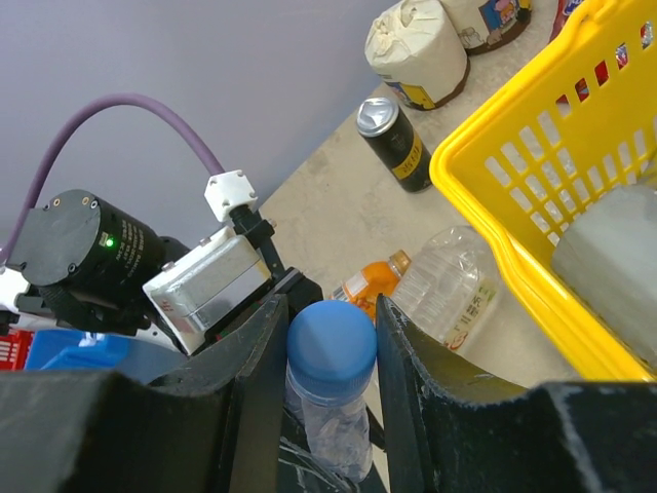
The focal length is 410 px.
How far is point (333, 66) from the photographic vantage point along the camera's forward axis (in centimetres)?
66.9

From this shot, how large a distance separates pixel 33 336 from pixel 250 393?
116.8 cm

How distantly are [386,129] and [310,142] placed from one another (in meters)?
0.317

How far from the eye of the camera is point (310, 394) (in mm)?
134

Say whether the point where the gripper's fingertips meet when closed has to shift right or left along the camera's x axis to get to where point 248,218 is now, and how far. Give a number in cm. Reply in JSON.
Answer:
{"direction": "left", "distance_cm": 4.0}

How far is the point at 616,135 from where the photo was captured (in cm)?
32.4

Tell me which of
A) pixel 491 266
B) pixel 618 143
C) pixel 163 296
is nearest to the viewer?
pixel 163 296

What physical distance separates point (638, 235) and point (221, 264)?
1.019 feet

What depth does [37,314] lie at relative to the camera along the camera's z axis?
0.300 metres

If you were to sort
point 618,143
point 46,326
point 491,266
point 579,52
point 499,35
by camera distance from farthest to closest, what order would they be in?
point 499,35
point 46,326
point 491,266
point 618,143
point 579,52

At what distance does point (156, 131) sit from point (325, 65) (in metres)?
0.293

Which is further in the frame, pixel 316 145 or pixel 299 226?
pixel 316 145

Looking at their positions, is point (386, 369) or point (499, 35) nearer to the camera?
point (386, 369)

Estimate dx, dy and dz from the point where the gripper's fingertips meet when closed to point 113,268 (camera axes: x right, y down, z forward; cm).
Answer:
(-11.9, -0.9, 6.7)

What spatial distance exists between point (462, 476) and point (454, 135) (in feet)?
0.840

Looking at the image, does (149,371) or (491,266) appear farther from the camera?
(149,371)

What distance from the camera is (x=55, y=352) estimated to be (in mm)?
923

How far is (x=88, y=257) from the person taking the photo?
0.661ft

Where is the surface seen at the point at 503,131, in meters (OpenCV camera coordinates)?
(0.117, -0.084, 0.281)

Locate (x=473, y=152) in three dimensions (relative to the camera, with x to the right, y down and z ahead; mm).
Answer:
(97, -71, 284)

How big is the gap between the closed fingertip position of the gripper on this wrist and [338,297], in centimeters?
37.4

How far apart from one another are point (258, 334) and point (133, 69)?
59.9cm

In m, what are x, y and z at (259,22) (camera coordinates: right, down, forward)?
(-0.112, -0.335, 0.581)

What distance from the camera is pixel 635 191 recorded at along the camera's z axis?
323mm

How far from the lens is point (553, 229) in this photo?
1.262 feet

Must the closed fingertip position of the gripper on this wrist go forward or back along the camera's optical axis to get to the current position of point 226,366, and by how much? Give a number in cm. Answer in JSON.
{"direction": "back", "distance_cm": 6.9}

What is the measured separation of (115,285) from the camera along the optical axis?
22.2cm
